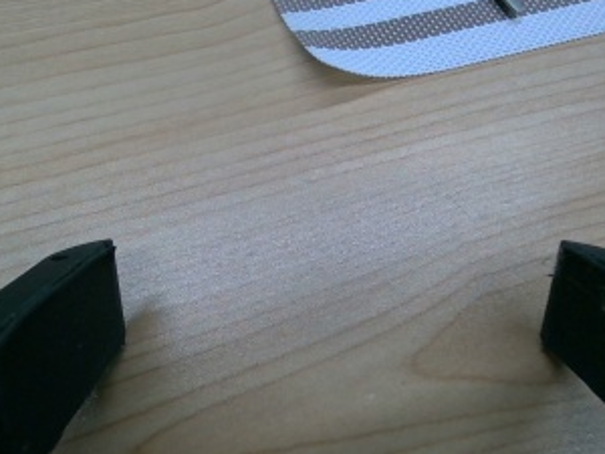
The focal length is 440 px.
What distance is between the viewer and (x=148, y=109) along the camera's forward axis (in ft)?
0.415

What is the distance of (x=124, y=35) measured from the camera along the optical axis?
0.459ft

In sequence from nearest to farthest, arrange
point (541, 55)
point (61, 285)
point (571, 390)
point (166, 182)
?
point (61, 285), point (571, 390), point (166, 182), point (541, 55)

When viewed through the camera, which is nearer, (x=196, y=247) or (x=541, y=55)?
(x=196, y=247)

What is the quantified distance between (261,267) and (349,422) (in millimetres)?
40

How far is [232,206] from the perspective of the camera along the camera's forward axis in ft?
0.371

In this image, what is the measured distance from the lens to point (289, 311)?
101 mm

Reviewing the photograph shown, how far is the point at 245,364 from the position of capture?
0.095 metres

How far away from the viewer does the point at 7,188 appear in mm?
113

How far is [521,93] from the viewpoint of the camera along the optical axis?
134 millimetres

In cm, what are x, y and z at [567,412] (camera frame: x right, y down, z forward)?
(5.6, 3.9, 9.3)

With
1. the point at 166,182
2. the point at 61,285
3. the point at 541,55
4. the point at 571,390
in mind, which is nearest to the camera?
the point at 61,285

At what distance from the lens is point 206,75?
0.133 m

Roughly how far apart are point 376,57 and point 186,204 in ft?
0.242

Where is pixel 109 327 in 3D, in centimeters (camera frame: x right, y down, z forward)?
(-3.7, 1.9, 8.1)

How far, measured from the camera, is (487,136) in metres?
0.126

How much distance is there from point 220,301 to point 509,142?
0.091m

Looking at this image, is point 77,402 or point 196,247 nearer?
point 77,402

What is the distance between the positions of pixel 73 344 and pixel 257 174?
2.49 inches

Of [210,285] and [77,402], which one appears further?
[210,285]

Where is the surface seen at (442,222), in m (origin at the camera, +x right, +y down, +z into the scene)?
(0.036, -0.001, 0.113)

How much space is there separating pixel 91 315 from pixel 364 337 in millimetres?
57

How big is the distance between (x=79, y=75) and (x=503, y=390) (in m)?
0.143
